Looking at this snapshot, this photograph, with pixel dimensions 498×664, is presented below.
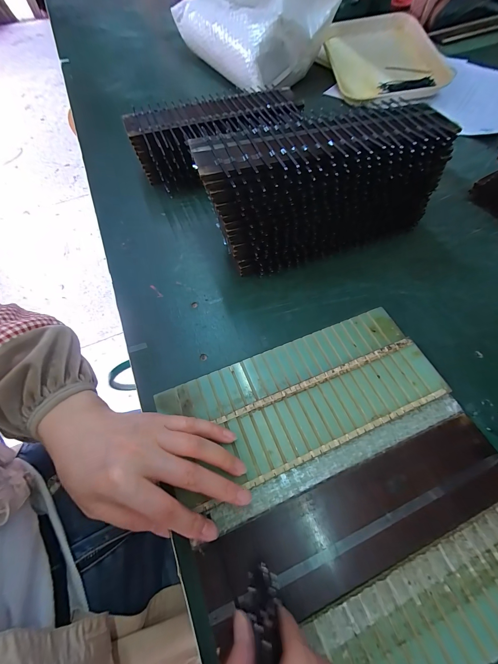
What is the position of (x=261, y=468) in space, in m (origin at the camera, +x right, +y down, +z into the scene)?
(0.011, 0.117, 0.221)

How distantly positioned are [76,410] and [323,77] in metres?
0.861

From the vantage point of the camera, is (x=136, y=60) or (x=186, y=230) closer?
(x=186, y=230)

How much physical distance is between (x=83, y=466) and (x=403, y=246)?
0.424 m

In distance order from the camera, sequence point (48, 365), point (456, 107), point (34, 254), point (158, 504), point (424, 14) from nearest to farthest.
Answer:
1. point (158, 504)
2. point (48, 365)
3. point (456, 107)
4. point (424, 14)
5. point (34, 254)

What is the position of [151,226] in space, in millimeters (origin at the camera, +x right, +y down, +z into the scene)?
(-143, -154, 377)

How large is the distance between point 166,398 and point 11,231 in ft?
5.852

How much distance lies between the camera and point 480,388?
263mm

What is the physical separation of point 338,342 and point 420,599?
207 mm

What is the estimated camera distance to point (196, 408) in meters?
0.249

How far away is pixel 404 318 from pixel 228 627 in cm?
32.1

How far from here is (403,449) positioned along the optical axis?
9.08 inches

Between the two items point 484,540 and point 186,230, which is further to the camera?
point 186,230

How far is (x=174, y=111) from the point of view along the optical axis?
392 mm

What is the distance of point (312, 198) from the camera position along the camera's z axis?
26.0 cm

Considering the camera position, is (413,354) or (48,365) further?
(413,354)

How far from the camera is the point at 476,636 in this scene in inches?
6.92

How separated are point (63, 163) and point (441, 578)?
2.381 m

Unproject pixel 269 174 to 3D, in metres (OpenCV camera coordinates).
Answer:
(0.019, -0.142, 0.232)

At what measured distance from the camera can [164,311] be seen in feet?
1.010

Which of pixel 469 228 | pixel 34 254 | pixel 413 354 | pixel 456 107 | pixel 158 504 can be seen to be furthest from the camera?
pixel 34 254

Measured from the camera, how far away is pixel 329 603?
0.607ft

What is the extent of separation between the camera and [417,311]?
30.6cm
